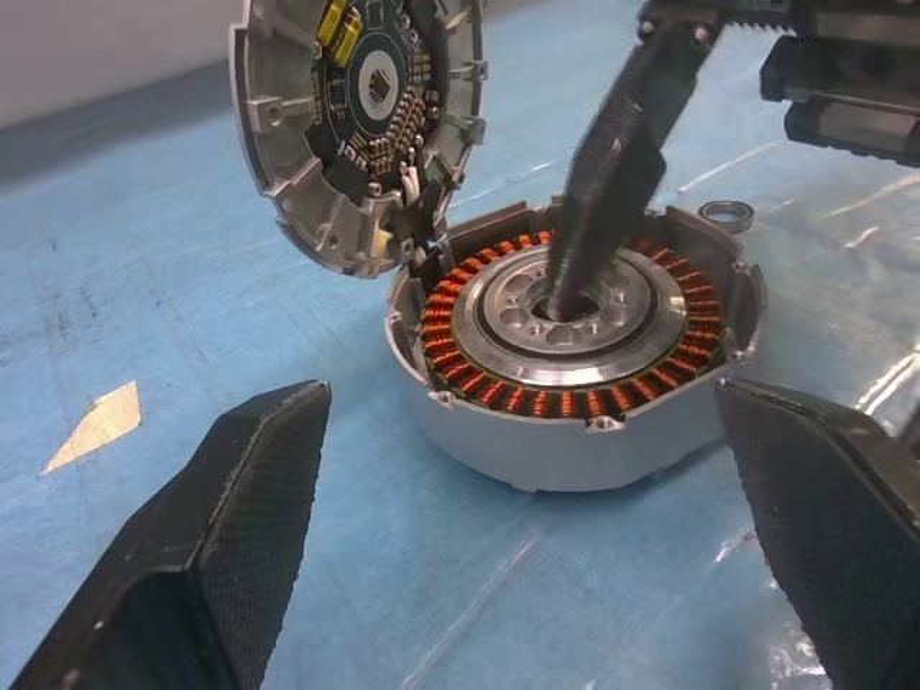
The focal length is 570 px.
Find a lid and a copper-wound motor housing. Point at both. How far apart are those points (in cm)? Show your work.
Lid: pixel (360, 92), depth ≈ 13.3 cm
Copper-wound motor housing: pixel (548, 420), depth ≈ 12.0 cm
Offset in the image plane ≈ 8.7 cm
Depth offset = 13.3 − 12.0 = 1.3 cm
Total distance = √(offset in the image plane² + depth offset²) = √(8.7² + 1.3²) = 8.8 cm
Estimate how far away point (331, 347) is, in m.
0.207
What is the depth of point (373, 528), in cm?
14.7
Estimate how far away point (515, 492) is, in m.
0.150
